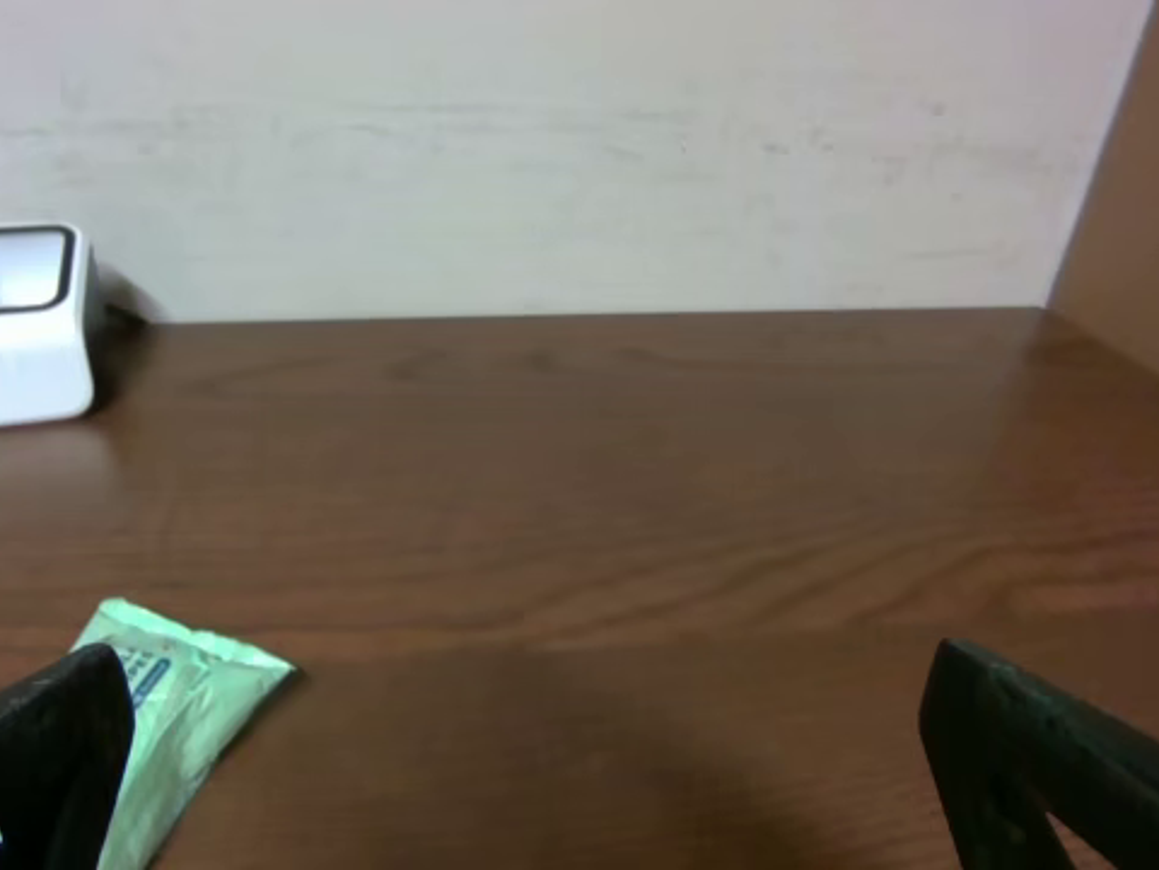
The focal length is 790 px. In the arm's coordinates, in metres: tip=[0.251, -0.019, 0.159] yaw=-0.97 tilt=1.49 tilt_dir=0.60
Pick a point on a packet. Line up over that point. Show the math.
Packet: at (199, 675)
Spot straight below the gripper: below the image
Error right in the image ≈ -0.110 m
Error up in the image ≈ 0.128 m
Image right, in the arm's axes = (cos(yaw), sin(yaw)) = (cos(-0.97), sin(-0.97)) = (0.565, -0.825)
Image up, in the arm's axes = (-sin(yaw), cos(yaw)) = (0.825, 0.565)
Move = error right * image right + error up * image up = -0.110 * (0.565, -0.825) + 0.128 * (0.825, 0.565) = (0.043, 0.163) m
New position = tip + move = (0.251, -0.019) + (0.043, 0.163) = (0.294, 0.144) m
Length of the move = sqrt(0.043^2 + 0.163^2) = 0.169 m
Lined up to begin with (within 0.02 m)? 0.169 >= 0.02, so no
